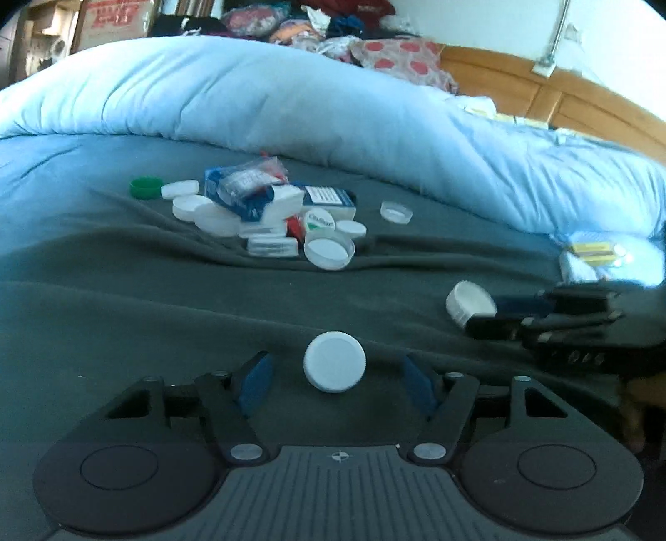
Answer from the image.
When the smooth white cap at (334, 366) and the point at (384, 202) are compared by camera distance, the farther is the point at (384, 202).
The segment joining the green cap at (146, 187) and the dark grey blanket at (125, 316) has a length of 18.5 centimeters.
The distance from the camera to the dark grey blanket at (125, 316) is 14.1 centimeters.
